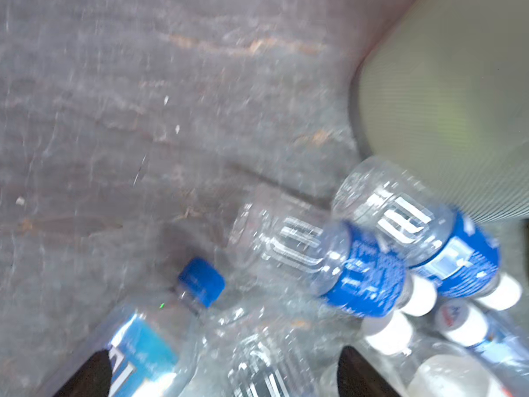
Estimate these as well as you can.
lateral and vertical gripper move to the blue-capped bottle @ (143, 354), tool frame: left by 4.6 cm and down by 6.8 cm
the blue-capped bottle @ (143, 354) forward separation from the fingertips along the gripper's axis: 5.6 cm
